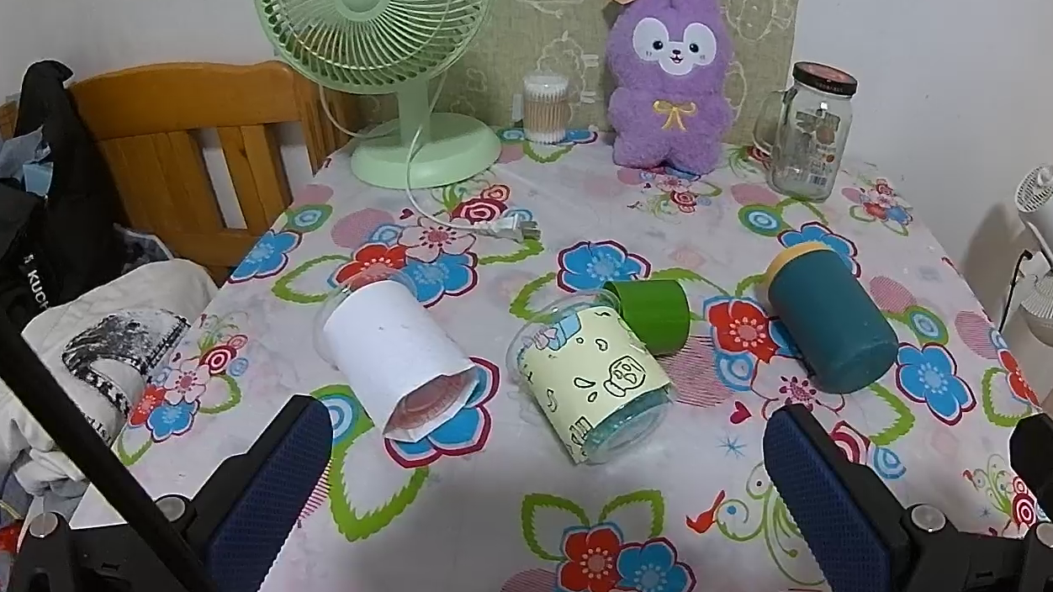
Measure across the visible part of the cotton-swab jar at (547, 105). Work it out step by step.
Physical size ≈ 8.6 cm
Opposite edges: (547, 72), (547, 143)
Size in the image = 143 - 72 = 71 px
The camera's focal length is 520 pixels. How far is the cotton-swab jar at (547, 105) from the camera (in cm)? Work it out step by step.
Depth = focal length · physical size / size in the image = 520 · 8.6 / 71 = 63.0 cm
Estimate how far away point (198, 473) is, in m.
0.247
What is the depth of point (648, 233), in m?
0.464
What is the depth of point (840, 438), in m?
0.278
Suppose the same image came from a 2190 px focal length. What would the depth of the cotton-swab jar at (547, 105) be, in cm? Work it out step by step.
Depth = focal length · physical size / size in the image = 2190 · 8.6 / 71 = 265.3 cm
